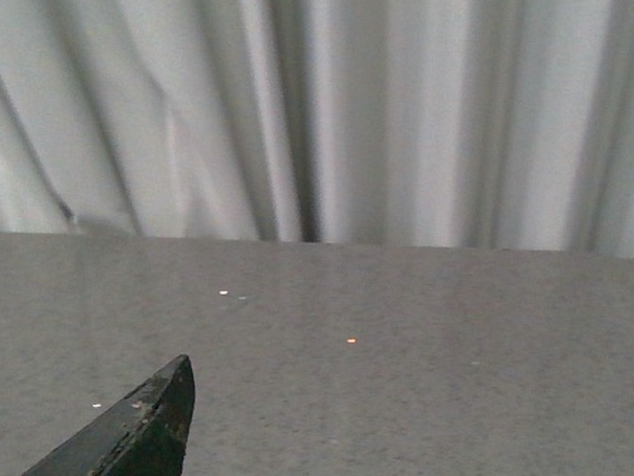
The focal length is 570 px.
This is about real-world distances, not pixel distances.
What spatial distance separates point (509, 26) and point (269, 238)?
37.6 centimetres

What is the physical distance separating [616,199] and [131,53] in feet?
1.905

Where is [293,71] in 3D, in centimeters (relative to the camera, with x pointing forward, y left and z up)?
(63.1, 2.5, 18.3)

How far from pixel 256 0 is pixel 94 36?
7.48 inches

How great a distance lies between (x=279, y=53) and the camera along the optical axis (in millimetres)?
610

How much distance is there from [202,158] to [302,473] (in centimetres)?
37.9

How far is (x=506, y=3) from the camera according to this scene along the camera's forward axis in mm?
571

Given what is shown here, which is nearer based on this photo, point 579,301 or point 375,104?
point 579,301

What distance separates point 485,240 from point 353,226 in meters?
0.175

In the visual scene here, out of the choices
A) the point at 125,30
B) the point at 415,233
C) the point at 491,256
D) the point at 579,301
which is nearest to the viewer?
the point at 579,301

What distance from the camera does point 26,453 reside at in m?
0.448

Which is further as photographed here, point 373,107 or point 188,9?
point 373,107

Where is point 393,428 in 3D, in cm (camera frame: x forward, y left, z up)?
(44.2, -6.0, -15.1)

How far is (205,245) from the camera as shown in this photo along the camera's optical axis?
0.709 m

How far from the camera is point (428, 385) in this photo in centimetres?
47.8

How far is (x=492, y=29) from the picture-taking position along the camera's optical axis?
57.5 centimetres

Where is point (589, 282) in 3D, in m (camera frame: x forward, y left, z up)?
(0.594, -0.298, -0.048)

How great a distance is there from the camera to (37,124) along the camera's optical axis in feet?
2.087

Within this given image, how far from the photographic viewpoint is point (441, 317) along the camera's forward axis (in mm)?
558

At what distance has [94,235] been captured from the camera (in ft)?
2.443

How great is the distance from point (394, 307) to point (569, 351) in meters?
0.174

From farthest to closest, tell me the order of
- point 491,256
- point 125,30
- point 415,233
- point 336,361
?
point 415,233 > point 491,256 > point 125,30 > point 336,361

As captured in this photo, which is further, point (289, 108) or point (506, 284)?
point (289, 108)
